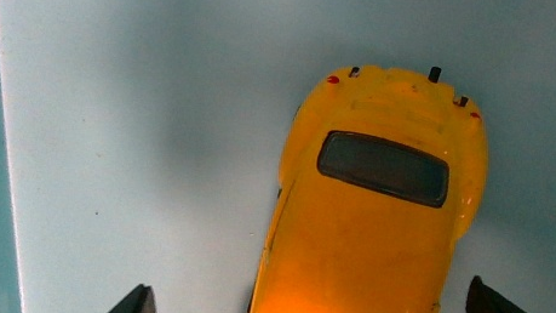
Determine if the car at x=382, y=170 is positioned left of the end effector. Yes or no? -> No
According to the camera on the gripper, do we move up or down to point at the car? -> up
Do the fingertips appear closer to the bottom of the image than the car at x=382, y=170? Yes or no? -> Yes
